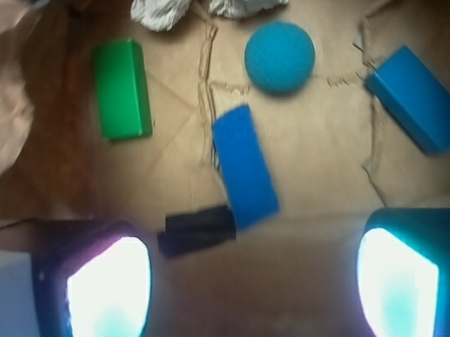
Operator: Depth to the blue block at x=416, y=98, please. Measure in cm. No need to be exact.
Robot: 16 cm
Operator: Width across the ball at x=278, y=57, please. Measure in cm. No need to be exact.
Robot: 4 cm
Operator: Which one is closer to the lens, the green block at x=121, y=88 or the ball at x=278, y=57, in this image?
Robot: the ball
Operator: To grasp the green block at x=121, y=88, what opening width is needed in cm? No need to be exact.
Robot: 3 cm
